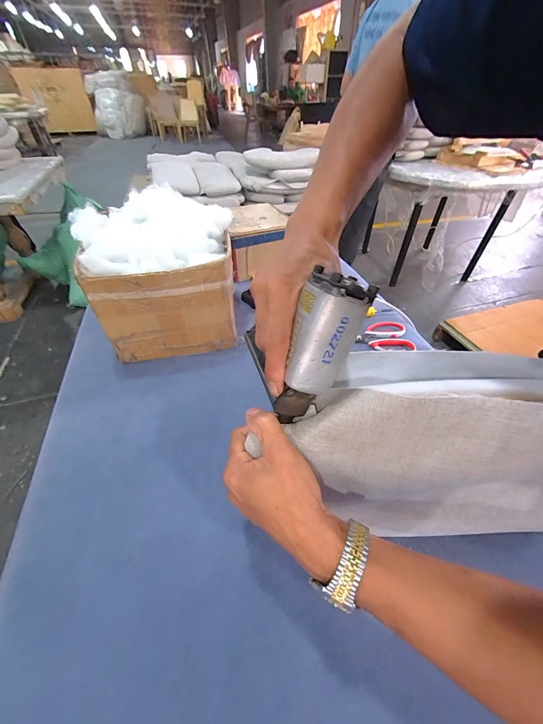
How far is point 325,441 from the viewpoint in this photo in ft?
0.790

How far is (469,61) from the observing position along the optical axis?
0.217 m

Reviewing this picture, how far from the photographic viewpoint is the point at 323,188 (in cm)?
27.0

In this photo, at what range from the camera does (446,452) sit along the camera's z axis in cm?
23.4

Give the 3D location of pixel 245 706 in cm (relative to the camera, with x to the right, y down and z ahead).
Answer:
(-2.5, 32.8, 27.0)

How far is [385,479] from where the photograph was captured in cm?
25.6

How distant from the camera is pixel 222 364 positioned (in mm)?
563

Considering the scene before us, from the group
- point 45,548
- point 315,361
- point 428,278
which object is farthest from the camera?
point 428,278

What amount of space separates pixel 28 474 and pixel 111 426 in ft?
3.408

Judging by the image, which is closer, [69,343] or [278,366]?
[278,366]

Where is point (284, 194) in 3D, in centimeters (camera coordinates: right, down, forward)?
(7.1, -93.1, 155.8)

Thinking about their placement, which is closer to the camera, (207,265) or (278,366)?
(278,366)

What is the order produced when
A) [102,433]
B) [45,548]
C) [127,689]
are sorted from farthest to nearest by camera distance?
[102,433]
[45,548]
[127,689]

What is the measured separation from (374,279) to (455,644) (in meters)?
2.697

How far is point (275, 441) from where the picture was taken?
230mm

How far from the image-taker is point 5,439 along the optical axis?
49.56 inches

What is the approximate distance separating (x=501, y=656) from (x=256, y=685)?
241 millimetres

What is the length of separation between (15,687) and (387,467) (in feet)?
1.350

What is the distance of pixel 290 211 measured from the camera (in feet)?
5.307

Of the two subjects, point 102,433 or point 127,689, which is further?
point 102,433

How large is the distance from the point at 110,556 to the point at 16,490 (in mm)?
1123

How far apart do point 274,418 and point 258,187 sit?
62.27 inches

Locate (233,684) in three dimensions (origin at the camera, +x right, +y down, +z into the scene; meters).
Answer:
(-0.038, 0.318, 0.279)
